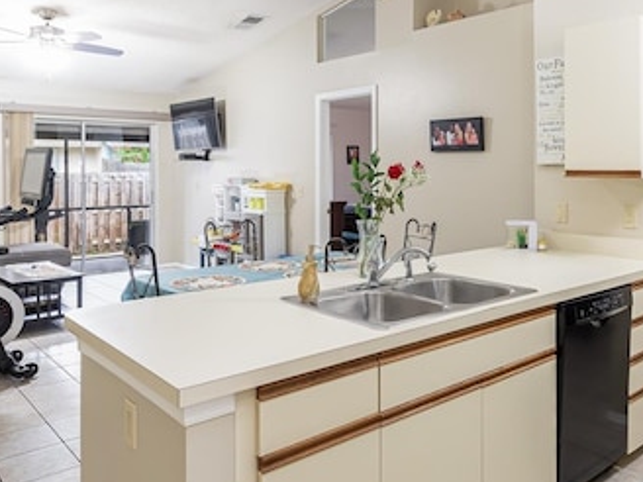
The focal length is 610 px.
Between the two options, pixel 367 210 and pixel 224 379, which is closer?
pixel 224 379

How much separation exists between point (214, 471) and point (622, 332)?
6.55 ft

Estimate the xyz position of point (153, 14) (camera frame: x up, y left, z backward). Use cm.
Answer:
(222, 162, -613)

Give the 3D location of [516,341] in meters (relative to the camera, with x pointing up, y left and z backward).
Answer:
(-0.36, -0.69, -2.11)

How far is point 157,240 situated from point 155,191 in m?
0.73

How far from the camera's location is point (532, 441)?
220 centimetres

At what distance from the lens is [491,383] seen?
6.62ft

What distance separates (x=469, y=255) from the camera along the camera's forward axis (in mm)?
3270

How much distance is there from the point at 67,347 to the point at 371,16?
13.0 feet

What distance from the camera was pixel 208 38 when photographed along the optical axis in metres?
6.91

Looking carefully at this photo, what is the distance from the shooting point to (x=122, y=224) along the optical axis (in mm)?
9291

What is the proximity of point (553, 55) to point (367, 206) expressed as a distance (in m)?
1.78

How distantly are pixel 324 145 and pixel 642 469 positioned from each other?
15.0 feet

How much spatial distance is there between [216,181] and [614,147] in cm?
622

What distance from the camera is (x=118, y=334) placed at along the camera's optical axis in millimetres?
1755

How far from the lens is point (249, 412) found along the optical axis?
4.75 feet

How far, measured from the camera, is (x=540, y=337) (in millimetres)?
2207

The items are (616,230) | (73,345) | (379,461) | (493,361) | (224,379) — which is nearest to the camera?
(224,379)

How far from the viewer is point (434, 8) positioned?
5.30 m

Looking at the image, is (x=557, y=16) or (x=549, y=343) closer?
(x=549, y=343)

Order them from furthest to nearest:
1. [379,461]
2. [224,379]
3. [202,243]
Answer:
[202,243] > [379,461] > [224,379]

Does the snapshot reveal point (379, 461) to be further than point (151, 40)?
No

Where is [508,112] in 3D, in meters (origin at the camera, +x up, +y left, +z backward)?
(0.97, -1.42, -4.51)
